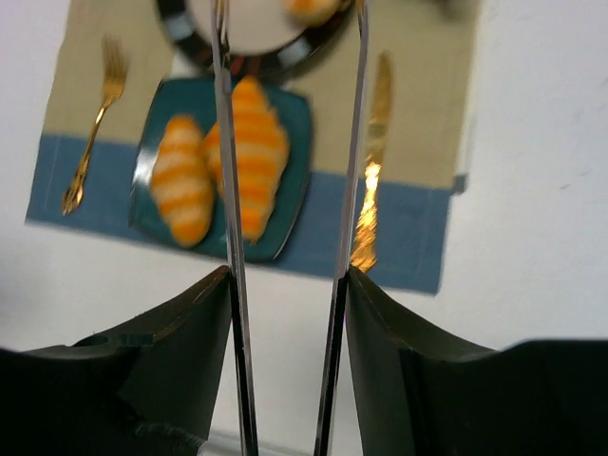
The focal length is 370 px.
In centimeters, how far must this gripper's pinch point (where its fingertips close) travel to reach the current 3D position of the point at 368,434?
6.7

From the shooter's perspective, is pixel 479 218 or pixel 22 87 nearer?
pixel 479 218

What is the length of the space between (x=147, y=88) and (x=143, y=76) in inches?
0.63

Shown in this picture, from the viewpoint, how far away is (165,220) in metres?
0.388

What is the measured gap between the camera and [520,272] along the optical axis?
350 millimetres

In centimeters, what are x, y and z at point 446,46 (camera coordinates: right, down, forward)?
(14.3, -19.0, 37.3)

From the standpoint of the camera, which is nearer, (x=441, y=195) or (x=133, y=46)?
(x=441, y=195)

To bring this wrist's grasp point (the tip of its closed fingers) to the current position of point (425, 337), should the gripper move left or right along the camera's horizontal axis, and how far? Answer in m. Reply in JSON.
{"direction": "right", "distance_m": 0.032}

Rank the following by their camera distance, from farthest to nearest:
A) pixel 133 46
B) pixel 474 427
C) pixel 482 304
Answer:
pixel 133 46 > pixel 482 304 > pixel 474 427

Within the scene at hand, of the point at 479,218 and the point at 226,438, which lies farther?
the point at 226,438

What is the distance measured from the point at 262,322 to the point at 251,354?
36 mm

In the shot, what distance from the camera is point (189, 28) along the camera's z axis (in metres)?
0.403

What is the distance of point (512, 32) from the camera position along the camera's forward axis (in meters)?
0.363

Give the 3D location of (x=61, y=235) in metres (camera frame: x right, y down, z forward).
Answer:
(-0.286, 0.002, 0.434)

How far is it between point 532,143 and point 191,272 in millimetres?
369

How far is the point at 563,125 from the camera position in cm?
35.0

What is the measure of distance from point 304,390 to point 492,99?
34.6 cm

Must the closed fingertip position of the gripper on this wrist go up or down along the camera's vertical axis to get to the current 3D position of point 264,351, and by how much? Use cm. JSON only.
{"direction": "down", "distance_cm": 10.6}

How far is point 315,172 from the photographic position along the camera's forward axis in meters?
0.387

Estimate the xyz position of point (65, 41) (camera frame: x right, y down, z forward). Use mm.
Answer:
(-289, -233, 445)

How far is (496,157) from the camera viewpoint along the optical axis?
0.359 metres

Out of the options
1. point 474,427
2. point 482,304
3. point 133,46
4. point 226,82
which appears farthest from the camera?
point 133,46

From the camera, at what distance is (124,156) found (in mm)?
424

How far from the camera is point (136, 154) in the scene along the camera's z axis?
42.0cm

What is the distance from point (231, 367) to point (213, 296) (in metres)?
0.304

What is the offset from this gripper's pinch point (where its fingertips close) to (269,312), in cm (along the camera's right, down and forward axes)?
(-3.0, 6.5, 23.9)

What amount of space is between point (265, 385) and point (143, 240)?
0.207m
